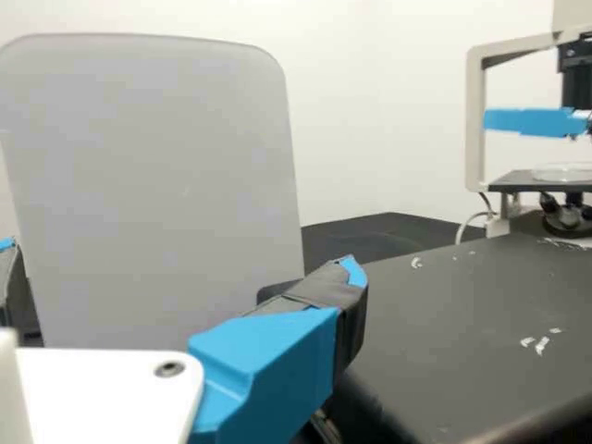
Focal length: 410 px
When you look at this picture and think about how far things are from the camera, which would you say is nearer, the surface at (223,247) or the surface at (478,384)?
[a] the surface at (478,384) [b] the surface at (223,247)
a
How far apart are the surface at (197,243) and the surface at (136,249) in real space, point to point?
[a] 37 millimeters [b] 56 millimeters
b
Could you figure out which of the surface at (570,18) and the surface at (281,28) is farther away?
[a] the surface at (570,18) [b] the surface at (281,28)
b
Is the camera more than 200 millimeters away from the surface at (255,91)?
[a] No [b] Yes
b
Estimate the camera's range to the surface at (136,249).
[a] 778 millimeters [b] 385 millimeters [c] 1570 millimeters
b
